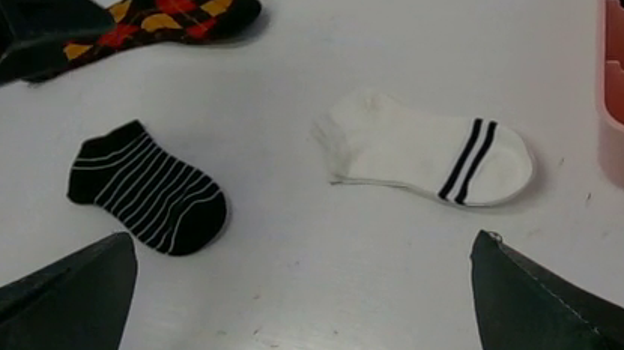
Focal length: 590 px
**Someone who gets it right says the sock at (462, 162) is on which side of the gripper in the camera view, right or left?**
Right.

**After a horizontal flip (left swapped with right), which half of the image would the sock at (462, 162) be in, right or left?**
Left.

